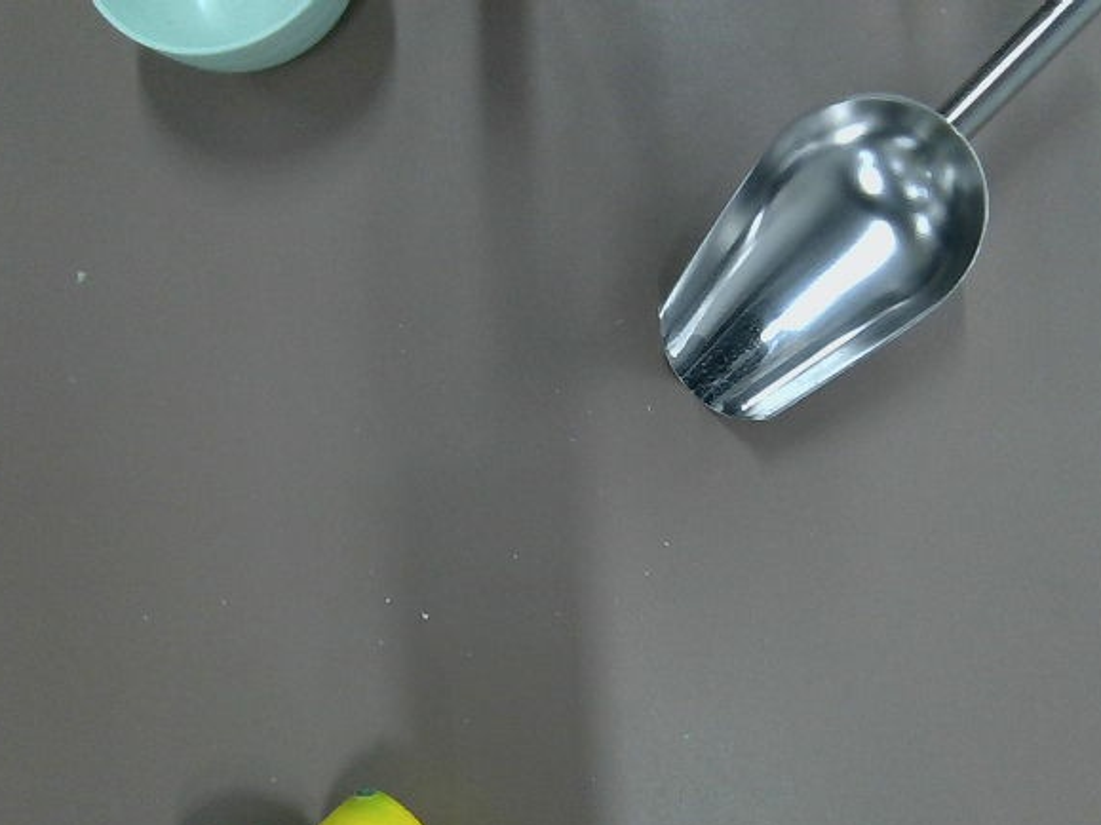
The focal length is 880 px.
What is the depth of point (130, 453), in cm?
43.5
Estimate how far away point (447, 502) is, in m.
0.414
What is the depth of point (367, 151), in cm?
42.9
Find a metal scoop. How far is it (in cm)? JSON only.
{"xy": [850, 232], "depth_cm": 37.6}
